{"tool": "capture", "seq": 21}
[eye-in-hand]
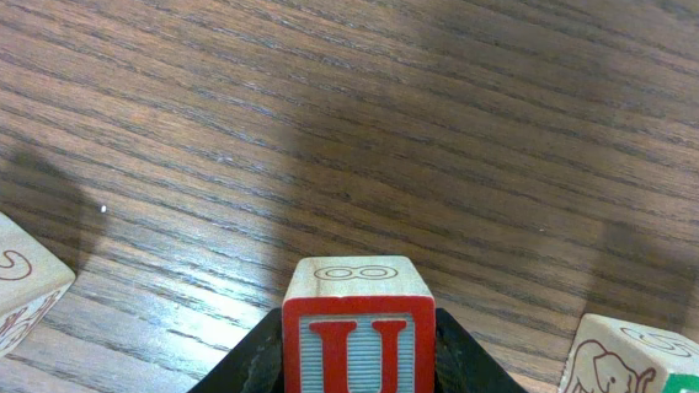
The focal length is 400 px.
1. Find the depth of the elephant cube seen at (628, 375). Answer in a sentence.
In camera coordinates, the elephant cube seen at (628, 375) has a depth of 3.6 inches.
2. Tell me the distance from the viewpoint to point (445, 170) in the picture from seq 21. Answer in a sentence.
Relative to the camera, point (445, 170) in the picture from seq 21 sits at a depth of 4.1 inches.
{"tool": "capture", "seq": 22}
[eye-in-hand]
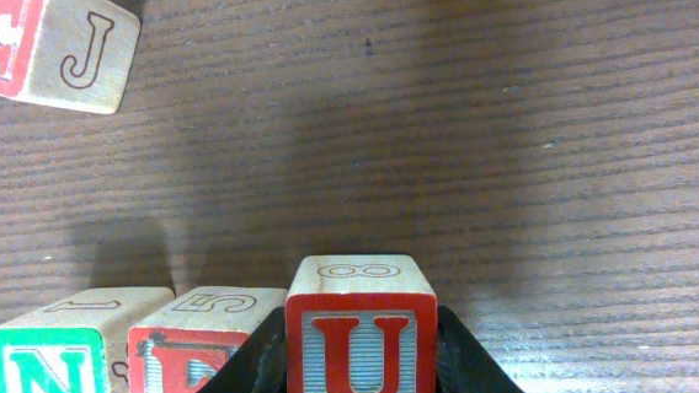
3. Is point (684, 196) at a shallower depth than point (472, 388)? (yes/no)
no
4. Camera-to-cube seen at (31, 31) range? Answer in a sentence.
The distance between the lens and the cube seen at (31, 31) is 3.4 inches.
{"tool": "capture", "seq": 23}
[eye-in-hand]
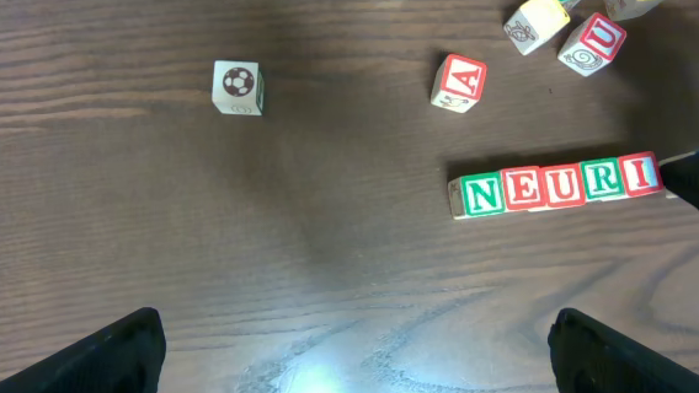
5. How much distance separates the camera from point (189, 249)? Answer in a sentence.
The range from the camera to point (189, 249) is 11.6 inches.
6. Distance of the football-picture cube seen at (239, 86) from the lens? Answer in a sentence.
The photo places the football-picture cube seen at (239, 86) at a depth of 10.9 inches.
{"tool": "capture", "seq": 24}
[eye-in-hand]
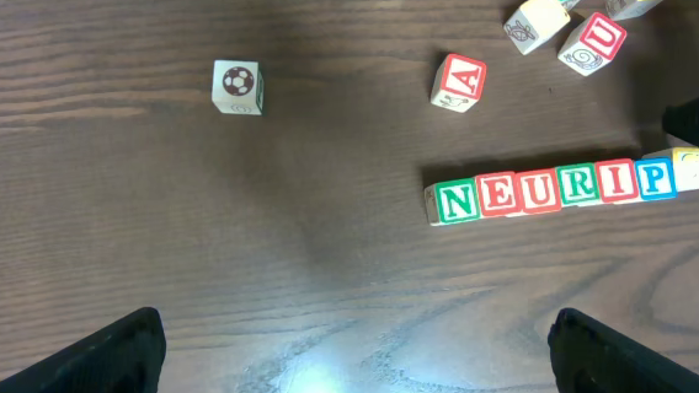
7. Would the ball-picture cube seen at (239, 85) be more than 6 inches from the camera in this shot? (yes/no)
yes
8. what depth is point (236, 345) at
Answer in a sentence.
From the lens, point (236, 345) is about 11.2 inches away.
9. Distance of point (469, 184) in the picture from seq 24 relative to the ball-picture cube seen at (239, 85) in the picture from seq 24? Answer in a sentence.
The segment joining the ball-picture cube seen at (239, 85) in the picture from seq 24 and point (469, 184) in the picture from seq 24 has a length of 6.8 inches.
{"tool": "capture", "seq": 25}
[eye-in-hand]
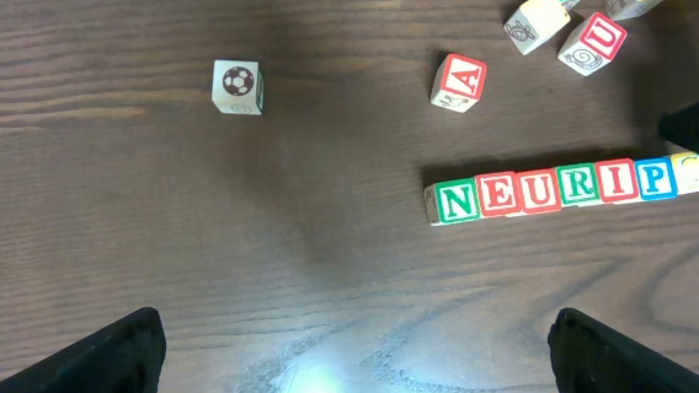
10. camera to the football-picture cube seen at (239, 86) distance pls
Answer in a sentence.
The photo places the football-picture cube seen at (239, 86) at a depth of 10.8 inches.
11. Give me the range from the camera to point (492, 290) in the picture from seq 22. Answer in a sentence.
From the lens, point (492, 290) in the picture from seq 22 is about 4.2 inches away.
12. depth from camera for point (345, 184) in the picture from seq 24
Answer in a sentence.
The estimated depth of point (345, 184) in the picture from seq 24 from the camera is 11.9 inches.
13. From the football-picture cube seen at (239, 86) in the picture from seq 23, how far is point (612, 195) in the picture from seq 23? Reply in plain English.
Straight-line distance, the football-picture cube seen at (239, 86) in the picture from seq 23 to point (612, 195) in the picture from seq 23: 11.1 inches.
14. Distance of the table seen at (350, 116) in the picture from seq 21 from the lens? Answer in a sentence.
Measured from the camera, the table seen at (350, 116) in the picture from seq 21 is 4.1 inches away.
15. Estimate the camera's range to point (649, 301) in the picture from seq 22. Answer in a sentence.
The estimated depth of point (649, 301) in the picture from seq 22 from the camera is 4.0 inches.
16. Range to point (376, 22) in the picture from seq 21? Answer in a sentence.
From where the picture was taken, point (376, 22) in the picture from seq 21 is about 4.0 inches away.
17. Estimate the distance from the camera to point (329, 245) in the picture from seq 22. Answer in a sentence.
The estimated depth of point (329, 245) in the picture from seq 22 from the camera is 4.4 inches.
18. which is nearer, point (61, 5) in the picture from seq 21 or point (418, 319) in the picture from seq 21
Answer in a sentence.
Between point (418, 319) in the picture from seq 21 and point (61, 5) in the picture from seq 21, the nearer to the camera turns out to be point (418, 319) in the picture from seq 21.
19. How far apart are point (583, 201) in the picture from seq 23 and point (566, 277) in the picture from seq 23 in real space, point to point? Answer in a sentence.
The vector from point (583, 201) in the picture from seq 23 to point (566, 277) in the picture from seq 23 has a length of 2.5 inches.
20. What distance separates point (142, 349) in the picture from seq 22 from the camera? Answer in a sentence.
Along the camera's viewing axis, point (142, 349) in the picture from seq 22 is 3.5 inches out.
